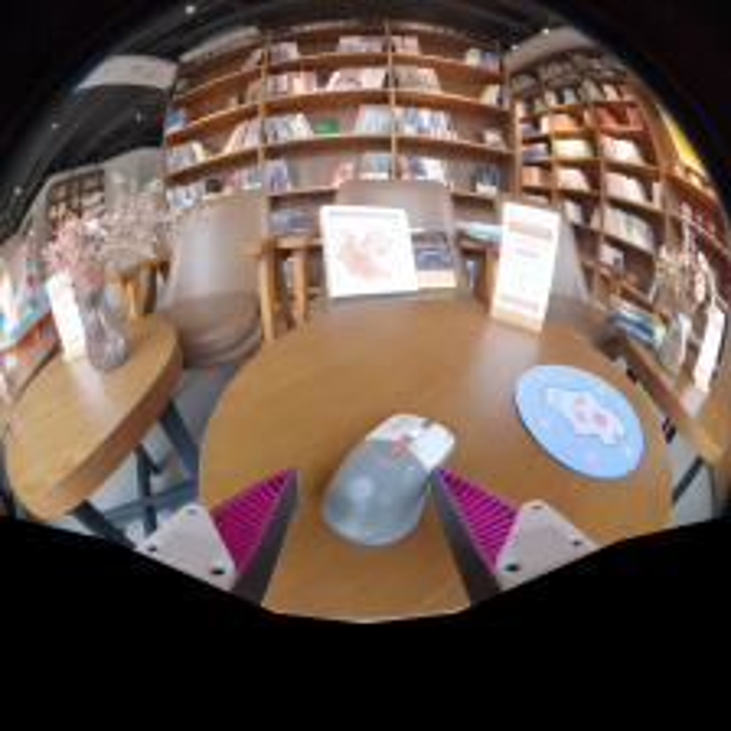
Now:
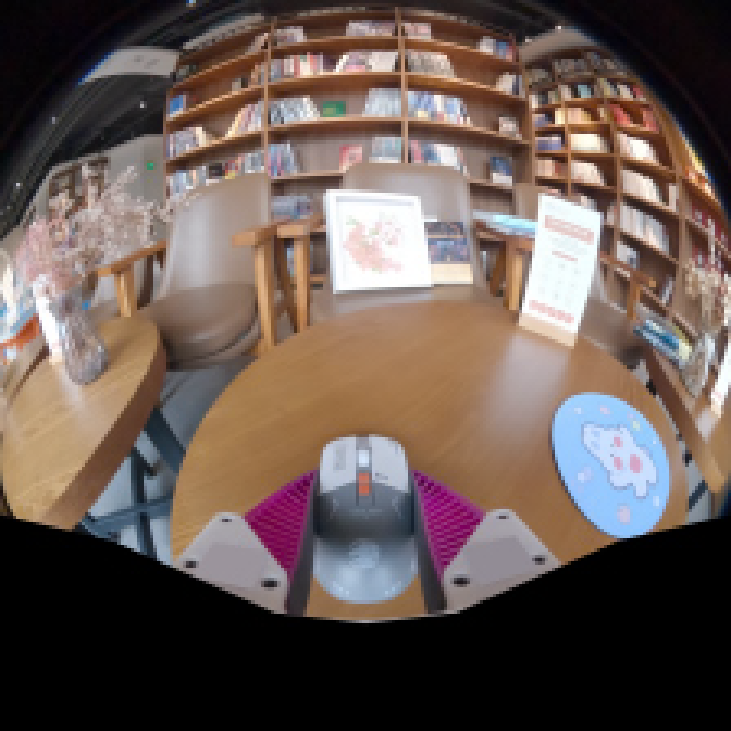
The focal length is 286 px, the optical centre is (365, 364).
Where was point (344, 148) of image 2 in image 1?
[336, 164]
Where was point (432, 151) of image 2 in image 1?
[419, 165]
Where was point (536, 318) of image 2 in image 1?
[506, 309]
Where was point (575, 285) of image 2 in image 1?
[539, 278]
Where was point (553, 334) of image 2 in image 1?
[521, 321]
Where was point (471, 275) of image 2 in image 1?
[454, 280]
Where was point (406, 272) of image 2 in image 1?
[394, 279]
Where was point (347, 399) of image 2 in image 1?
[345, 370]
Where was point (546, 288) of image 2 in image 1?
[513, 283]
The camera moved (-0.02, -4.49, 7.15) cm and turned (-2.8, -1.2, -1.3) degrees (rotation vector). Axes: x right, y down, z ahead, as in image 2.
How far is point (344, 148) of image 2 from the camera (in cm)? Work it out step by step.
In image 1: (336, 164)
Lens distortion: too large to triangulate
Estimated depth ≈ 151.7 cm
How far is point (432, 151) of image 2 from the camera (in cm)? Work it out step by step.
In image 1: (419, 165)
Lens distortion: too large to triangulate
Estimated depth ≈ 133.8 cm
